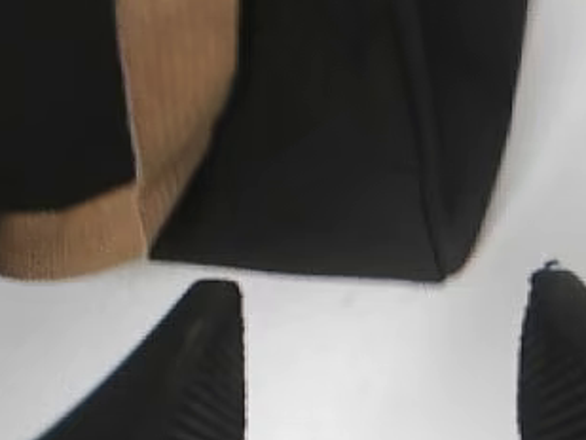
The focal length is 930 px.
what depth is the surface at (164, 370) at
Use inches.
Approximately 4 in.

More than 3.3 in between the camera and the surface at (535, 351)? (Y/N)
Y.

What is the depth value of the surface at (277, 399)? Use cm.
Approximately 34 cm.

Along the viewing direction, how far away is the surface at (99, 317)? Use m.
Approximately 0.36 m.

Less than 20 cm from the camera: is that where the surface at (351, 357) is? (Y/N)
N.

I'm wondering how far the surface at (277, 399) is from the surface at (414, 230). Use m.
Approximately 0.09 m.

